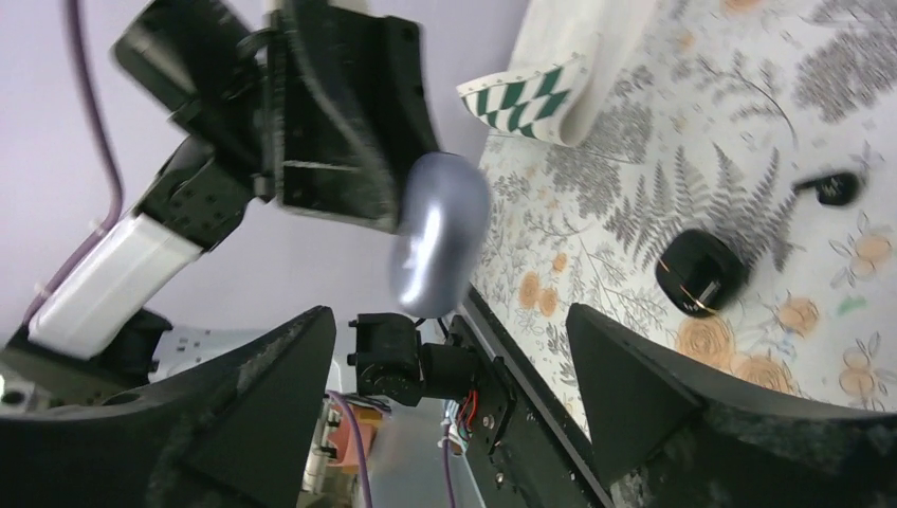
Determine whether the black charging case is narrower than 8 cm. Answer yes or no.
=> Yes.
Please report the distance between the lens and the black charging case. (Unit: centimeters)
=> Approximately 26.1 cm.
